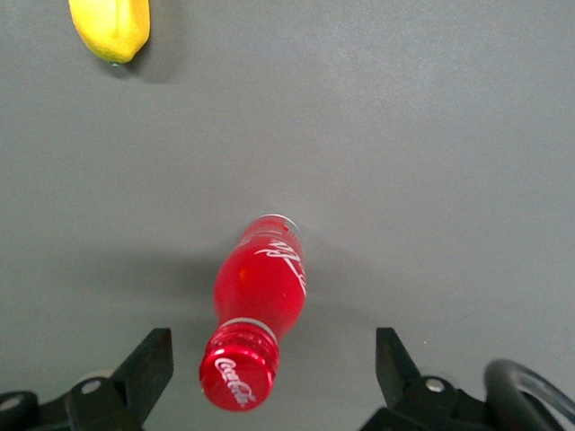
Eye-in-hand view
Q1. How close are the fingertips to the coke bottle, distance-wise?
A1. 0.025 m.

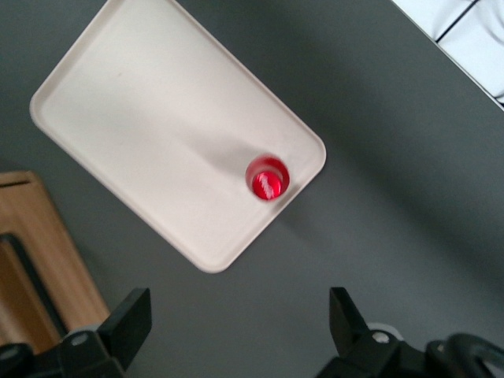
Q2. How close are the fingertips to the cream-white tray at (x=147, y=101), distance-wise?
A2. 0.371 m.

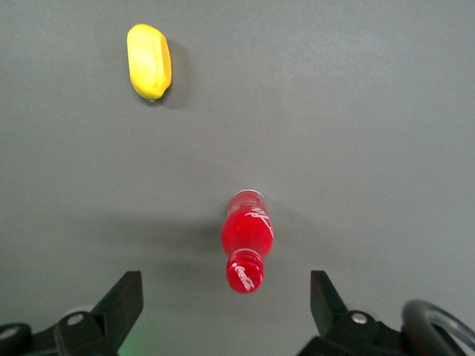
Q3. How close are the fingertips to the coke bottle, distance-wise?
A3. 0.096 m.

